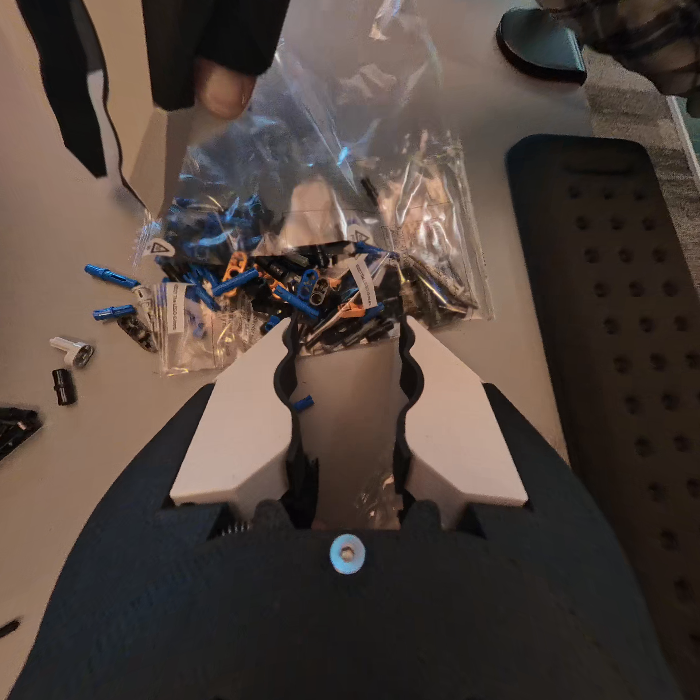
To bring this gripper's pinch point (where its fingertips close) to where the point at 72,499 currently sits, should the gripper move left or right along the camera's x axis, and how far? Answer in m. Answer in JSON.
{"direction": "left", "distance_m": 0.119}

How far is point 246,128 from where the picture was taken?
0.173m

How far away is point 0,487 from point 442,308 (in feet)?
0.726

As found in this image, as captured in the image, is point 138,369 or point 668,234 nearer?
point 138,369

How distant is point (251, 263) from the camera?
152 millimetres

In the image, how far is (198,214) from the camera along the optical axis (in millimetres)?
156

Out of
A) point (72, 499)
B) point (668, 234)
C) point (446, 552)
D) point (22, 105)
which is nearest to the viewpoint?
point (446, 552)

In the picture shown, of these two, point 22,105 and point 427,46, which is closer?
point 22,105

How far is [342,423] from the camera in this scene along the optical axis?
149mm

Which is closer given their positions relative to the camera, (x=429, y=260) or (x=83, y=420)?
(x=83, y=420)

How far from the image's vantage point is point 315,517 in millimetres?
138

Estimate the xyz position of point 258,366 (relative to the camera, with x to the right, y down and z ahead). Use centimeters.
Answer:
(-3.1, 0.5, 10.0)

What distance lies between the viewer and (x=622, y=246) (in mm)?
177

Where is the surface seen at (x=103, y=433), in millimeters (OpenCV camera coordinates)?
(-111, 38, 132)

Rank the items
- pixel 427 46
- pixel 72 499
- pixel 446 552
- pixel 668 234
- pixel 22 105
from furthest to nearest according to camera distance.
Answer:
pixel 427 46 > pixel 668 234 > pixel 22 105 > pixel 72 499 > pixel 446 552

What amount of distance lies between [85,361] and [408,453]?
152 millimetres

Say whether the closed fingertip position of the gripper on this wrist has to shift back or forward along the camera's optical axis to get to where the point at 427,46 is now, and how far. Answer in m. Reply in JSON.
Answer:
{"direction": "forward", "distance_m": 0.060}

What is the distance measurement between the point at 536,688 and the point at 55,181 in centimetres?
24.6

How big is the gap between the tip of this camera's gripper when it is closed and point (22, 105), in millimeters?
209

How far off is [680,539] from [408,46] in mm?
336

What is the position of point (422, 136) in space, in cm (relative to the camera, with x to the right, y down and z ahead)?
(4.8, -14.1, 19.4)

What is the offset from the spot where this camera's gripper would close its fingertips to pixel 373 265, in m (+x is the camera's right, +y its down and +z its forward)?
(0.013, -0.031, 0.010)

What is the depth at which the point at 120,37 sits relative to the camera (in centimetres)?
8.6

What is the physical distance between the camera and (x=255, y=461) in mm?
68

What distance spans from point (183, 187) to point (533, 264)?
208 millimetres

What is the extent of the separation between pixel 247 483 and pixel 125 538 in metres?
0.022

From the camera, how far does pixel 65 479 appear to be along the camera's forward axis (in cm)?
12.6
